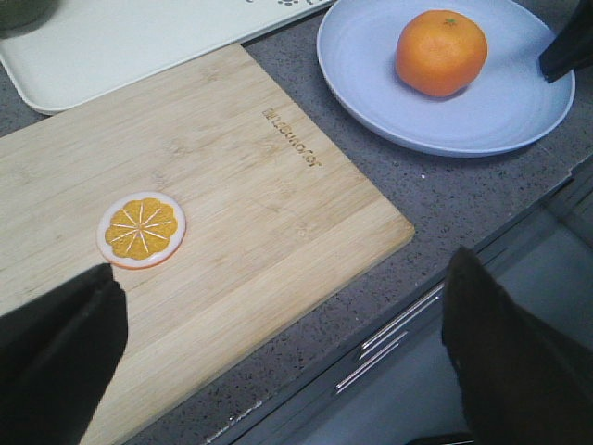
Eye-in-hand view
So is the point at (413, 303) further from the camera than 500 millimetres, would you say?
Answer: No.
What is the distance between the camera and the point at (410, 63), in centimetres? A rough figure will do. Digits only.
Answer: 40
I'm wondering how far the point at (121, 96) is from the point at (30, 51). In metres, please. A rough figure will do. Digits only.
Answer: 0.12
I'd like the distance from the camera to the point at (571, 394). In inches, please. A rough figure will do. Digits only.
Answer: 3
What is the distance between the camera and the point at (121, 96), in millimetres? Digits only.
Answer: 373
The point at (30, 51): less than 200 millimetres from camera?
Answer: No.
